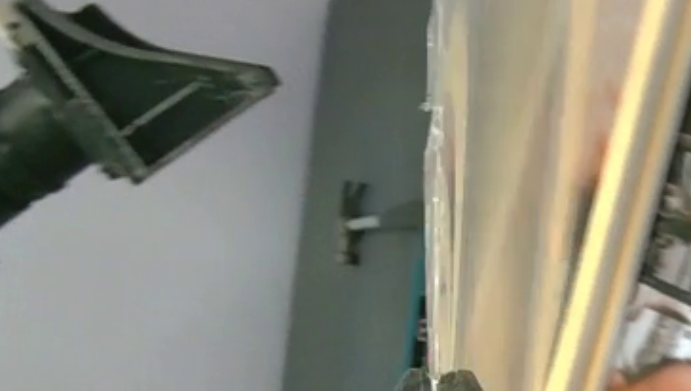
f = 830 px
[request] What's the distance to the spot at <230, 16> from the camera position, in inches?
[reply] 31.4in
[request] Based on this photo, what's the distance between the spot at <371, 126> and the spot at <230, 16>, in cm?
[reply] 22.0cm
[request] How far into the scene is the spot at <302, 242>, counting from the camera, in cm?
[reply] 79.8cm
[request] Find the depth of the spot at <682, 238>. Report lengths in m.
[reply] 0.353m
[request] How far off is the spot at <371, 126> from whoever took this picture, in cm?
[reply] 65.1cm
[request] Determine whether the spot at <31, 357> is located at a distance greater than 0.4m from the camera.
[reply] yep
